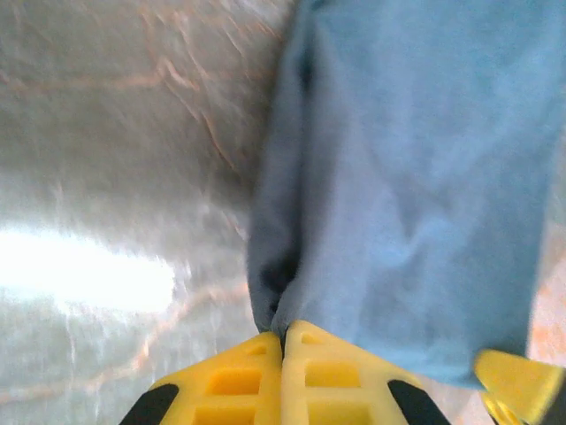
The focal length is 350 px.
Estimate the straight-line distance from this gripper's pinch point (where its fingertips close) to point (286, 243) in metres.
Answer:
0.058

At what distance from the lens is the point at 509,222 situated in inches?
9.15

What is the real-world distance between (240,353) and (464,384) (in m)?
0.198

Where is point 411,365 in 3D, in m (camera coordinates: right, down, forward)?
(0.078, 0.089, 0.204)

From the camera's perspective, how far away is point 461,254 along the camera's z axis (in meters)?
0.219

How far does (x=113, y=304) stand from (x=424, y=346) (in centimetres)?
17.1

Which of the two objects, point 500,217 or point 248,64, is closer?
point 248,64

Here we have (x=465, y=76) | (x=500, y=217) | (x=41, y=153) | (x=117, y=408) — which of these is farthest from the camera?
(x=500, y=217)

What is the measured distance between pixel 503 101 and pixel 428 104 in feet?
0.216

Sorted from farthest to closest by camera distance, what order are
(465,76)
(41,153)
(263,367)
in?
(465,76), (41,153), (263,367)

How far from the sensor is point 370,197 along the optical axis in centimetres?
17.0

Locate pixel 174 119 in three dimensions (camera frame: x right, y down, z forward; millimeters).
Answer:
(-36, -32, 119)

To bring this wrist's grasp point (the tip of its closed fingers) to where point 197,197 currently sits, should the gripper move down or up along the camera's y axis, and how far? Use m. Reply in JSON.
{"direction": "up", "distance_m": 0.041}

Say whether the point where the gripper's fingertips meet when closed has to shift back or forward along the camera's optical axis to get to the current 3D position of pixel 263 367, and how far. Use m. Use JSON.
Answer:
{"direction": "back", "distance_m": 0.023}

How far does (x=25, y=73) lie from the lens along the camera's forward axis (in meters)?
0.092

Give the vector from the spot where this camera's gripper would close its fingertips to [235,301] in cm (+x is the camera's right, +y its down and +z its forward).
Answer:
(-2.2, 0.9, 7.7)

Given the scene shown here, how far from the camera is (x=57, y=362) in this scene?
13.0cm

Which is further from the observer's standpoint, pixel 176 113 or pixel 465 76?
pixel 465 76

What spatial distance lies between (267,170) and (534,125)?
19.4 centimetres

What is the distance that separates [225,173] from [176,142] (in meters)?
0.024

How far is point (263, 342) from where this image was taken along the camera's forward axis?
0.082 meters

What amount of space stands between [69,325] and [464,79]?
0.218 m

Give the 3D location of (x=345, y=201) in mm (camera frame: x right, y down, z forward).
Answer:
(30, -5, 156)

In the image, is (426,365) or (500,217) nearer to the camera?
(426,365)

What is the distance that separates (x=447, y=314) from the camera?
0.211 m

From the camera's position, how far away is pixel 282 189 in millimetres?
148

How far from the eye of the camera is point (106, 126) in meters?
0.108
